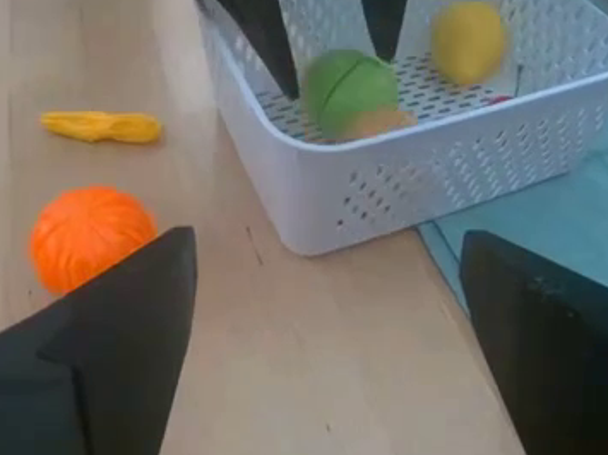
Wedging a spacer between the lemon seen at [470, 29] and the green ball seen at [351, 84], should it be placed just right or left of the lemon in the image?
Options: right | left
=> left
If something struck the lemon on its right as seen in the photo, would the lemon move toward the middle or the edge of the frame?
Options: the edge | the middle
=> the middle
